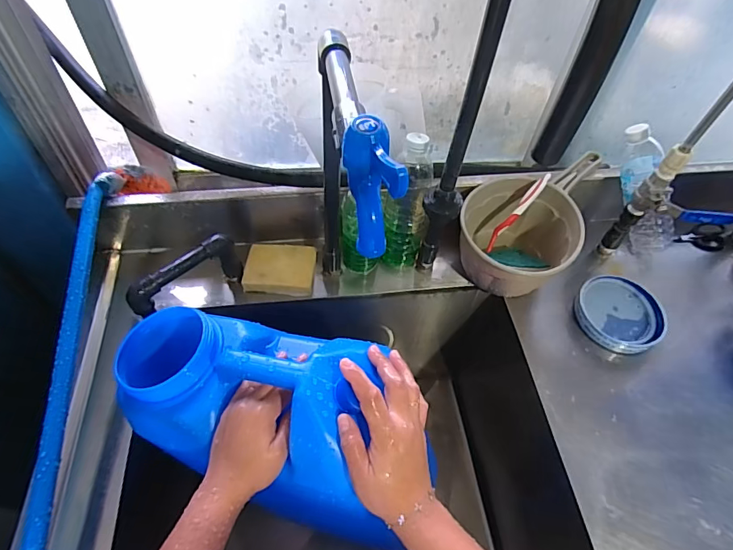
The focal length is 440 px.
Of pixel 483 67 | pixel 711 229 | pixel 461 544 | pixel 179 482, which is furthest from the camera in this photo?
pixel 711 229

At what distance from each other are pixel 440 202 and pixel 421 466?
0.324m

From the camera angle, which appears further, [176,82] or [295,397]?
[176,82]

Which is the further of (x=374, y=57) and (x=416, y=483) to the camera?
(x=374, y=57)

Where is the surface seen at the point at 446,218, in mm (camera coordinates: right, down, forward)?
(108, -77, 596)

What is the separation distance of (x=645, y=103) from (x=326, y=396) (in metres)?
0.696

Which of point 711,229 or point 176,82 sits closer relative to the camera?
point 176,82

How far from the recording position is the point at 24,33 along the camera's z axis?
551 mm

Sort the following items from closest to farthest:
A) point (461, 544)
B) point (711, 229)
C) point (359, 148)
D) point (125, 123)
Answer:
point (359, 148) < point (461, 544) < point (125, 123) < point (711, 229)

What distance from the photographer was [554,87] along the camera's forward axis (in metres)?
0.700

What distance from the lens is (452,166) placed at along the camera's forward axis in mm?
540

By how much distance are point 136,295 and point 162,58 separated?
0.339 m

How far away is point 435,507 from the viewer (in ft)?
1.303

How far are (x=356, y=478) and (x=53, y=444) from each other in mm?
338

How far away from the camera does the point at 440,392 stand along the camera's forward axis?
0.965m

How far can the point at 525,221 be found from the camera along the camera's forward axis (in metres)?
0.724

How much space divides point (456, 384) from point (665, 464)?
0.439 metres

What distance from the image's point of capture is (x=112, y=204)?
0.639m

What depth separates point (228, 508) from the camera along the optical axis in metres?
0.403

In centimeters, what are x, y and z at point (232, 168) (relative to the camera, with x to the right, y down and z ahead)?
(-19.1, -15.1, 62.5)

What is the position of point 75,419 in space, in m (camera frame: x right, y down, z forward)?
(-0.359, 0.178, 0.543)

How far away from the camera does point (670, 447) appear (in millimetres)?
567

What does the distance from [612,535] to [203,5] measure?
0.818 meters
